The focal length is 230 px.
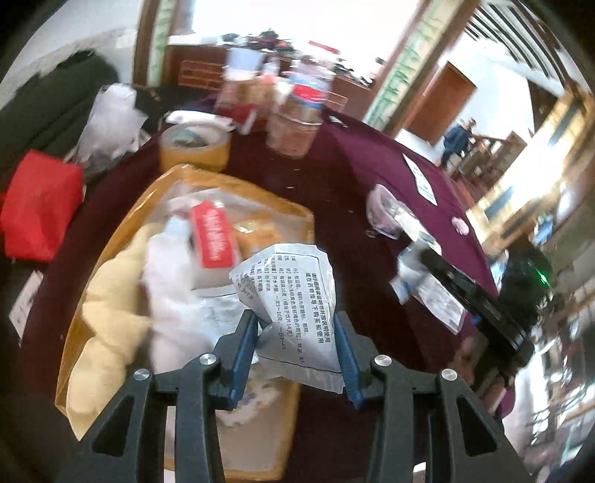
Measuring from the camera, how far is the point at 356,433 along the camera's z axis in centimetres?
18.0

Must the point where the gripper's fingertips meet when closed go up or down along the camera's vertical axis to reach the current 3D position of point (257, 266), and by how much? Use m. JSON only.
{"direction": "up", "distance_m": 0.029}

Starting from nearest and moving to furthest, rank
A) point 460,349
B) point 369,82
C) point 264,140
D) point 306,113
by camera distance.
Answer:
point 460,349 → point 306,113 → point 264,140 → point 369,82

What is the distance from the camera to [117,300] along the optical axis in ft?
0.422

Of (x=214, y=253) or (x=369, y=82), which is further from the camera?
(x=369, y=82)

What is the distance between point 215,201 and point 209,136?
0.452 ft

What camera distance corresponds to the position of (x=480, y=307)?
146 mm

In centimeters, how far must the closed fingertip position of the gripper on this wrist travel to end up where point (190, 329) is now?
6.9

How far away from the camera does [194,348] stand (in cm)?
13.1

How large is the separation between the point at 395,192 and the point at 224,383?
52.9 cm

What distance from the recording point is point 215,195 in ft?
0.864

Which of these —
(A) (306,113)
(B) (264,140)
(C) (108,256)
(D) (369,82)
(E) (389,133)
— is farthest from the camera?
(E) (389,133)

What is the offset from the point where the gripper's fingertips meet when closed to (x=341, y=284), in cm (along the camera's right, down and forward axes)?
(6.1, 0.1, 15.3)

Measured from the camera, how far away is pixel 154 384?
6.2 cm

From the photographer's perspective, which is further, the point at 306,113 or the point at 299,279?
the point at 306,113

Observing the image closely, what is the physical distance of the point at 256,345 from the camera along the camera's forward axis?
0.379ft

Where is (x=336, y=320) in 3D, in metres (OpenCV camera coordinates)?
(0.021, 0.032, 0.109)

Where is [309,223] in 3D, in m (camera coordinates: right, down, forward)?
(0.019, -0.040, 0.277)

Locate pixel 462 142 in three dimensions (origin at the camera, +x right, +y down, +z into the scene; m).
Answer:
(2.255, -1.530, 2.160)

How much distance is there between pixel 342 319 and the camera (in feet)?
0.355

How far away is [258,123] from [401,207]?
1.057 feet

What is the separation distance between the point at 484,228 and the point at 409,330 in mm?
2202

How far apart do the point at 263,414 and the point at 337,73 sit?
4.573ft

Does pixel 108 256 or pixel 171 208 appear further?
pixel 171 208

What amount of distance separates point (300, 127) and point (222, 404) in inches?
15.88

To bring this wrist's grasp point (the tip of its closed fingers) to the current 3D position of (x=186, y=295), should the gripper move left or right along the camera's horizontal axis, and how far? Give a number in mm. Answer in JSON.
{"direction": "left", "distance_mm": 73}

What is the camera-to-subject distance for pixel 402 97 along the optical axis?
106.3 centimetres
